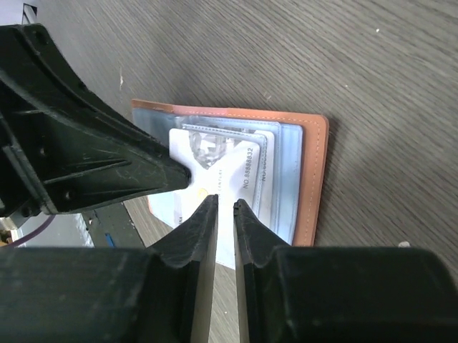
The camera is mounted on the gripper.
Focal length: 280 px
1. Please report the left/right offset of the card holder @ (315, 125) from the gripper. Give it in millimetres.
The lateral offset of the card holder @ (315, 125) from the gripper fingertips is 44 mm to the right.
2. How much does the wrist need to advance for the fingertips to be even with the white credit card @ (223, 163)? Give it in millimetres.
The fingertips would draw even with the white credit card @ (223, 163) after a forward move of 22 mm.
